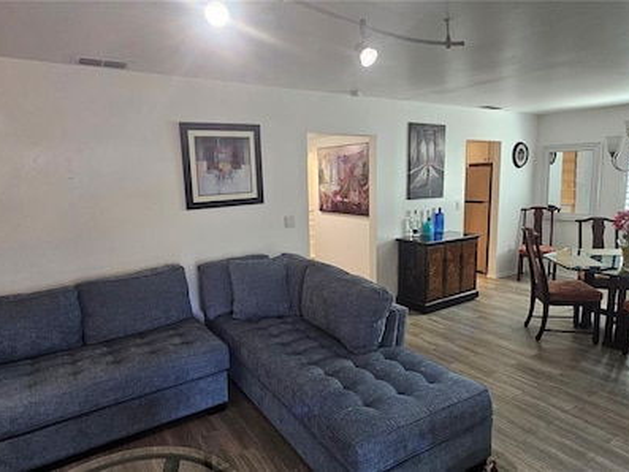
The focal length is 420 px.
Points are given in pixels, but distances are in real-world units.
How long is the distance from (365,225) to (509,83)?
2.13 m

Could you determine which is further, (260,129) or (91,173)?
(260,129)

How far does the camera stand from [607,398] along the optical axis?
2.84m

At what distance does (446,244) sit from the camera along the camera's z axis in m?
4.64

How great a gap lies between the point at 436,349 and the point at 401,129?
2415 mm

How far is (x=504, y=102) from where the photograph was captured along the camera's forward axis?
4.84 meters

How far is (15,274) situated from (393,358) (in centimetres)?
256

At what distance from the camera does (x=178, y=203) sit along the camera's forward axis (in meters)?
3.39

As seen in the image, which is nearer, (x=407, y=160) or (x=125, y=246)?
(x=125, y=246)

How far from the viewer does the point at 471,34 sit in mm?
2324

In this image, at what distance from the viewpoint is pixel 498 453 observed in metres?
2.34

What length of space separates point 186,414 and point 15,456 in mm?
863

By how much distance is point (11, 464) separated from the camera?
214 cm

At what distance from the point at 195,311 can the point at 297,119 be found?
1.94m

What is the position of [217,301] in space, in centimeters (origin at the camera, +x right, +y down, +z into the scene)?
(-76, 52, 332)

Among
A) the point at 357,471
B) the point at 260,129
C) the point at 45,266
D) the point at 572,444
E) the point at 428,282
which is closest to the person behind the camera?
the point at 357,471

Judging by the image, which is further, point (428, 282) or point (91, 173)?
point (428, 282)

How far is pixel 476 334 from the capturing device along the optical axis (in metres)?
4.00

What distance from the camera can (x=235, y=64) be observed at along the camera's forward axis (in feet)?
9.61

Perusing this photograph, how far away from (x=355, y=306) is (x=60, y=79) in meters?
2.48

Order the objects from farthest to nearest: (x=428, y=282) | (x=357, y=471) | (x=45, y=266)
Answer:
1. (x=428, y=282)
2. (x=45, y=266)
3. (x=357, y=471)

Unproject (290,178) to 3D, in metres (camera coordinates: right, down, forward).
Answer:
(-0.22, -0.54, 3.94)

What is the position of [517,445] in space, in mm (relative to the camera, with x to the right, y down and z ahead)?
(1168, 1206, 2395)
